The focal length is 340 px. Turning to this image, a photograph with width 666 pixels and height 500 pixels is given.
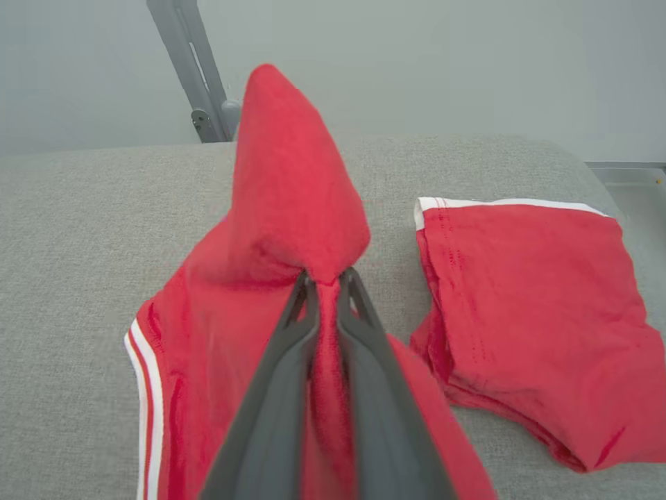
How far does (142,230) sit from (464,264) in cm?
27.3

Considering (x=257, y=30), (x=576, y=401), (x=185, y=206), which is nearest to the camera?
(x=576, y=401)

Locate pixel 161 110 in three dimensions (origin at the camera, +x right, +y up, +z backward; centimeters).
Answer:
(-32.2, 26.4, -62.0)

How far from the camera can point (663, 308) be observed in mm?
277

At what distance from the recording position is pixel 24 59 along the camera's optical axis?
52.2 cm

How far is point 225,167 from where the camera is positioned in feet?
1.164

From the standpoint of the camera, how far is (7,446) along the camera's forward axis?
20.7 centimetres

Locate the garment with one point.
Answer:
[288, 180]

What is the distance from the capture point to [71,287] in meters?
0.274

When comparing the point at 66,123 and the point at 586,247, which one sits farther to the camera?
the point at 66,123

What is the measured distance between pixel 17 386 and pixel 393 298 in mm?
287

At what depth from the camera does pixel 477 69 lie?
574 millimetres

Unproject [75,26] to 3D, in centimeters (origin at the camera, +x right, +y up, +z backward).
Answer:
(-39.5, 34.4, -48.5)

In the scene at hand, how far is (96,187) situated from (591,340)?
0.449 m

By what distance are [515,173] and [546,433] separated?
24.1 cm

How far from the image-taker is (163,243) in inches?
11.65

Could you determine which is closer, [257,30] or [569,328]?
[569,328]

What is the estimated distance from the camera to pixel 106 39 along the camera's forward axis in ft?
1.662
